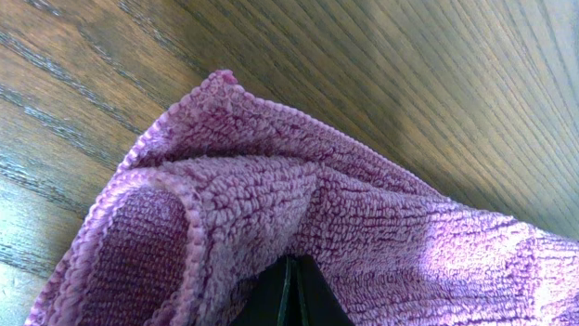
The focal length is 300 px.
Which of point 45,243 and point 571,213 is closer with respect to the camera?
point 45,243

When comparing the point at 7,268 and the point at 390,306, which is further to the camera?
the point at 390,306

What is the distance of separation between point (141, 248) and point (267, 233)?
30mm

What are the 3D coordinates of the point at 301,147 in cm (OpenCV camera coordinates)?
(0.3, -0.5, 8.8)

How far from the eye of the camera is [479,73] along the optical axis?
0.469ft

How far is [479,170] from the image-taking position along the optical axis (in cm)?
15.1

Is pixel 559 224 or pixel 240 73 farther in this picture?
pixel 559 224

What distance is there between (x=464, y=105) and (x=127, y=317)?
0.153 meters

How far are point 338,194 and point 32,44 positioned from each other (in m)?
0.084

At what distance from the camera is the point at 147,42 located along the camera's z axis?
0.248 feet

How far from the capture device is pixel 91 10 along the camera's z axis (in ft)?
0.228

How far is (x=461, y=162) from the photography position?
0.470 ft

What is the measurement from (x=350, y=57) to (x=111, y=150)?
80 millimetres

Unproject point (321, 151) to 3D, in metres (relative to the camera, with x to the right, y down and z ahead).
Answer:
(0.010, -0.003, 0.092)

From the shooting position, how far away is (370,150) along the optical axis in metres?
0.100

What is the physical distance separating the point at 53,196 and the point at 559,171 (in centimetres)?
26.5

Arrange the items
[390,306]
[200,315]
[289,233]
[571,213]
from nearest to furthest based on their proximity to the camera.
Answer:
[200,315], [289,233], [390,306], [571,213]

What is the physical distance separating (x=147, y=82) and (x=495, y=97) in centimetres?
16.1

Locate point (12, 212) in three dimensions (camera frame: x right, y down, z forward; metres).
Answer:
(-0.061, 0.011, 0.066)

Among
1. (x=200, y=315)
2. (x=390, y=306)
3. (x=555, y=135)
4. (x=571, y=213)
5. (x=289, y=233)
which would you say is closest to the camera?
(x=200, y=315)

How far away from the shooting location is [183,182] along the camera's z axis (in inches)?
2.41

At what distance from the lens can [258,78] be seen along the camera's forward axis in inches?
3.56

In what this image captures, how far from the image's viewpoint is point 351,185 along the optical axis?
0.315 feet
